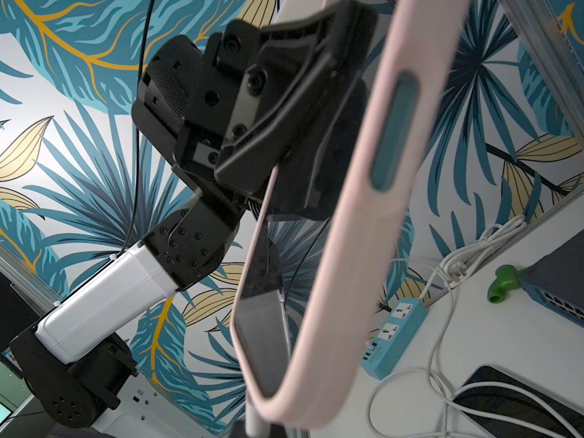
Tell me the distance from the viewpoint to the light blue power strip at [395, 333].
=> 55.5 centimeters
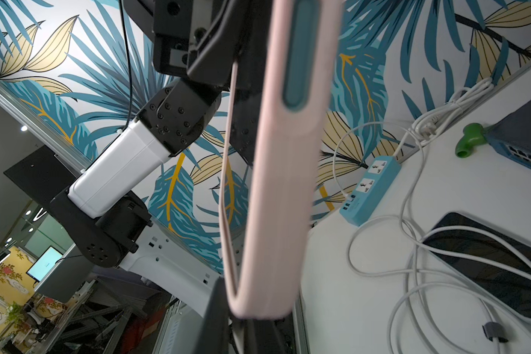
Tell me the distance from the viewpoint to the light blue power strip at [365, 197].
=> 53.4 centimeters
